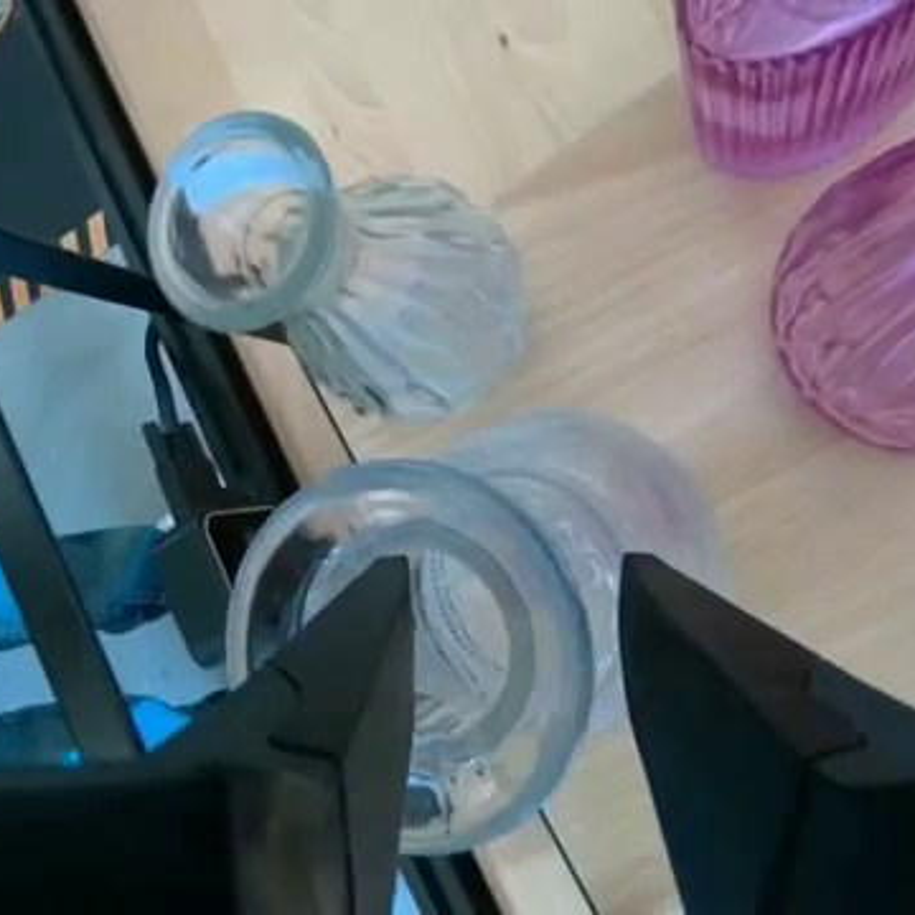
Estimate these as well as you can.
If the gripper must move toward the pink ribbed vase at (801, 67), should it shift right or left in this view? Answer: right
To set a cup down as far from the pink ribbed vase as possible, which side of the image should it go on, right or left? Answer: left
